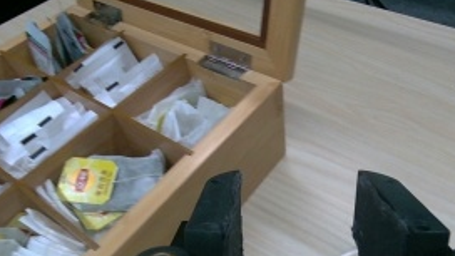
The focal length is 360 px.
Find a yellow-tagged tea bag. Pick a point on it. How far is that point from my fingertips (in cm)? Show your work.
Where the fingertips would meet: pixel (295, 196), depth ≈ 11.2 cm
Yellow-tagged tea bag: pixel (89, 174), depth ≈ 21.7 cm
Forward = object depth - fingertip depth = 21.7 - 11.2 = 10.5 cm
Right of the fingertips ≈ -11.5 cm
Down from the fingertips ≈ -0.7 cm
Straight-line distance = sqrt(forward^2 + right^2 + down^2) = sqrt(10.5^2 + (-11.5)^2 + (-0.7)^2) = 15.6 cm
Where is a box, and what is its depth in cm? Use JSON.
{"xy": [240, 59], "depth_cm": 25.4}
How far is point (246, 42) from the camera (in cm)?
24.6
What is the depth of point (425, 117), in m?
0.315
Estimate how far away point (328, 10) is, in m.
0.434
